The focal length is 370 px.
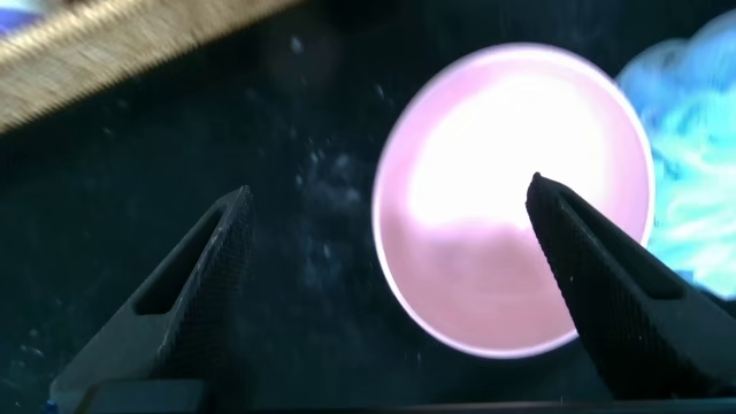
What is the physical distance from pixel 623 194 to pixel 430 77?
129mm

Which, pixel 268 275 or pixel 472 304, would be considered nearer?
pixel 472 304

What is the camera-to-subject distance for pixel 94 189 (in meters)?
0.206

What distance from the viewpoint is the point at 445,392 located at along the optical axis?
262 mm

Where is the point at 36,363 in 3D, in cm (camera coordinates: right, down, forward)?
(-18.5, 9.0, 21.0)

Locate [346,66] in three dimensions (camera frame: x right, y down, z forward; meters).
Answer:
(-0.009, -0.084, 0.224)

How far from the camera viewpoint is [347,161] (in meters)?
0.231

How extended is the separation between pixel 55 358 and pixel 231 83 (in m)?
0.188

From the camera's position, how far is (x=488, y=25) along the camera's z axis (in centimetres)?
23.8

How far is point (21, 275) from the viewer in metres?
0.204

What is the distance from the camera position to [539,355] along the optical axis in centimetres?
27.4

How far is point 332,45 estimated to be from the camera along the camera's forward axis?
222mm

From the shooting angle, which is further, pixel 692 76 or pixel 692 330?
pixel 692 76

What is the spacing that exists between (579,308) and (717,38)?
0.713 feet

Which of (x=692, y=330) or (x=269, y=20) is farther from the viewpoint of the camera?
(x=269, y=20)

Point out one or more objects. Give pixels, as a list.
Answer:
- pink bowl (518, 196)

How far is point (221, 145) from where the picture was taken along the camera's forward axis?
21.6cm

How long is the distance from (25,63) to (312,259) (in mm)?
162
